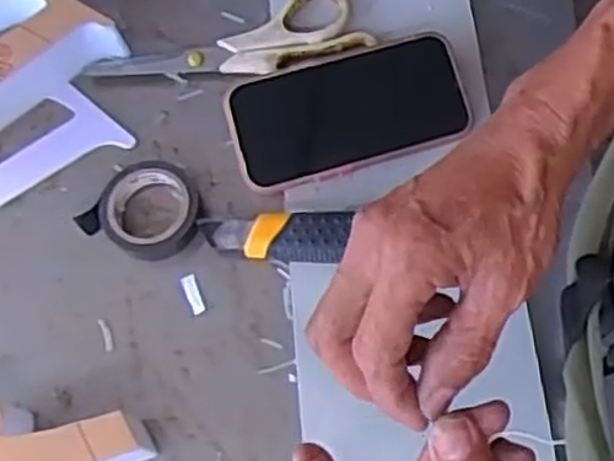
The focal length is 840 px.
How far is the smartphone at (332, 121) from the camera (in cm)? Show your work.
Edges: (234, 143), (458, 79)
Physical span parallel to the image plane ≈ 15.0 cm
Apparent span = √((458 − 234)² + (143 − 79)²) = 233 px
Distance = focal length × physical span / apparent span = 840 × 15.0 / 233 = 54.1 cm
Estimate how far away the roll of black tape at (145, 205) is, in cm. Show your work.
Edges: (184, 171), (115, 244)
Physical span parallel to the image plane ≈ 6.2 cm
Apparent span = √((184 − 115)² + (244 − 171)²) = 100 px
Distance = focal length × physical span / apparent span = 840 × 6.2 / 100 = 52.1 cm
